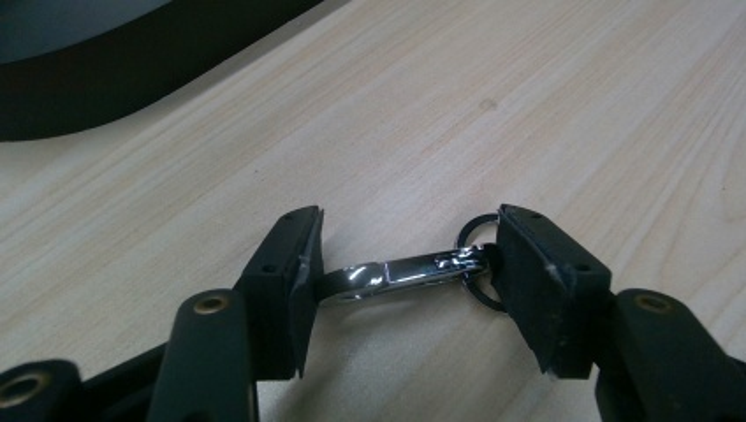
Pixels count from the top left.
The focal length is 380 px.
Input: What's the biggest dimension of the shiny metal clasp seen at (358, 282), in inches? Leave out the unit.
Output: 1.6
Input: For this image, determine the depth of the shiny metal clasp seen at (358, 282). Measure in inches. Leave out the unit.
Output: 3.2
